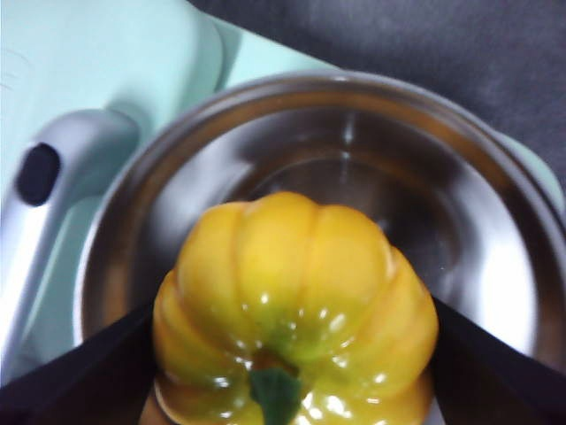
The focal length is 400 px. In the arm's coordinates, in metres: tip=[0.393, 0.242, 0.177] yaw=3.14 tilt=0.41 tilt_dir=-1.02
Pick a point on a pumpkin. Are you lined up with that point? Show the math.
Pumpkin: at (295, 292)
Where the gripper would land: (293, 307)
Offset right in the picture ≈ 0.009 m
Offset up in the picture ≈ 0.014 m
Picture right, in the arm's axes = (cos(yaw), sin(yaw)) = (cos(3.14), sin(3.14)) = (-1.000, 0.002)
Picture up, in the arm's axes = (-sin(yaw), cos(yaw)) = (-0.002, -1.000)
Move = offset right × picture right + offset up × picture up = 0.009 × (-1.000, 0.002) + 0.014 × (-0.002, -1.000) = (-0.009, -0.014) m
Goal = tip + move = (0.393, 0.242) + (-0.009, -0.014) = (0.384, 0.228) m
Distance to move = √((-0.009)² + (-0.014)²) = 0.017 m
Lined up (within 0.02 m)? 0.017 < 0.02, so yes
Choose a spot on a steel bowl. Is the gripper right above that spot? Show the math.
Steel bowl: at (355, 115)
Where the gripper would land: (293, 307)
Offset right in the picture ≈ 0.016 m
Offset up in the picture ≈ 0.065 m
Picture right, in the arm's axes = (cos(yaw), sin(yaw)) = (cos(3.14), sin(3.14)) = (-1.000, 0.002)
Picture up, in the arm's axes = (-sin(yaw), cos(yaw)) = (-0.002, -1.000)
Move = offset right × picture right + offset up × picture up = 0.016 × (-1.000, 0.002) + 0.065 × (-0.002, -1.000) = (-0.016, -0.065) m
Goal = tip + move = (0.393, 0.242) + (-0.016, -0.065) = (0.377, 0.177) m
Distance to move = √((-0.016)² + (-0.065)²) = 0.067 m
Lined up (within 0.02 m)? 0.067 ≥ 0.02, so no
